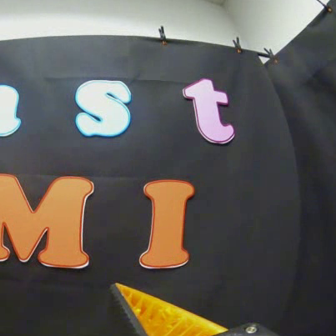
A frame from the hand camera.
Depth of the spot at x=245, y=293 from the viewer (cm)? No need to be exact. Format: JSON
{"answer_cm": 77}
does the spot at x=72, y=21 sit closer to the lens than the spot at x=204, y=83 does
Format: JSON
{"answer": false}
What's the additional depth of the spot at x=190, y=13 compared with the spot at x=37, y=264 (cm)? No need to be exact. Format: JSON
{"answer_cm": 119}
